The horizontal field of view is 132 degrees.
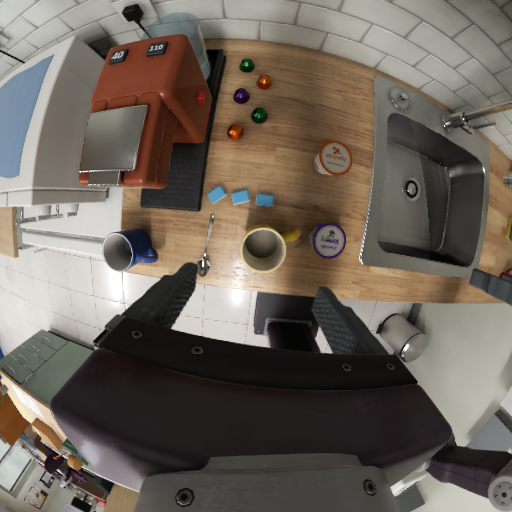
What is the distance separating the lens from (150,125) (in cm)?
19.8

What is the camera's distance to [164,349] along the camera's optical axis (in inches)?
2.33

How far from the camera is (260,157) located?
432 mm

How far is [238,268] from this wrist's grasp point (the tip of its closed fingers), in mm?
302

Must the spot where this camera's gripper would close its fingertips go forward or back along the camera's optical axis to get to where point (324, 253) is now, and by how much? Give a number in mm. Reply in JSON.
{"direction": "forward", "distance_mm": 226}

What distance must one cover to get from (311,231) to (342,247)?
0.075 metres

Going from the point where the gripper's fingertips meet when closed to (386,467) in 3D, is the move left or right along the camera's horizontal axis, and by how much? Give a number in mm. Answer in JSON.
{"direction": "right", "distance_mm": 31}

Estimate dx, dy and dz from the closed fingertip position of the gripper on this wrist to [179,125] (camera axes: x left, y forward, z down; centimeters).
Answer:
(11.9, 10.4, -22.9)

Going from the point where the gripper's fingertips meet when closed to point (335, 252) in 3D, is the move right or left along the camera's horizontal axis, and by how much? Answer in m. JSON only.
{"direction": "right", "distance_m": 0.153}

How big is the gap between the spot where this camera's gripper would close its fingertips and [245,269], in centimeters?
30.1

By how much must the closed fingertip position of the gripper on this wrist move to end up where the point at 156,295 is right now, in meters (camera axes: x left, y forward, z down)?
(0.055, -0.073, -0.006)

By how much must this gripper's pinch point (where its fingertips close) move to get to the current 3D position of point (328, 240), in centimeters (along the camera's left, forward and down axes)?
(-13.7, 22.1, -5.7)

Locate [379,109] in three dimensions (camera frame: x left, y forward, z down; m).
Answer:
(-0.302, 0.399, -0.358)

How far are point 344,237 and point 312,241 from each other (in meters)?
0.064

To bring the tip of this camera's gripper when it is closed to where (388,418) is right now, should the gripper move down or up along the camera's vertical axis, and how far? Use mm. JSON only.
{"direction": "down", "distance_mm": 18}

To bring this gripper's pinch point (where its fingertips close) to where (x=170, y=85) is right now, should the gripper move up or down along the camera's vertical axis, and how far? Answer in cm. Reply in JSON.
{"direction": "up", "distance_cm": 22.7}

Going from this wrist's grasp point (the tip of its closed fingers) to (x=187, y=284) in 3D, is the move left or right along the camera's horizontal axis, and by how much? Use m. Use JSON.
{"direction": "left", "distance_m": 0.049}

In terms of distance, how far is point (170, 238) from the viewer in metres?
0.466

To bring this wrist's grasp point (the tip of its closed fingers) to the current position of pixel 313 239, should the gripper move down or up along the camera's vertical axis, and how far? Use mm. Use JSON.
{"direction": "up", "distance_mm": 58}

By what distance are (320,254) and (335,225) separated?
6.2 cm
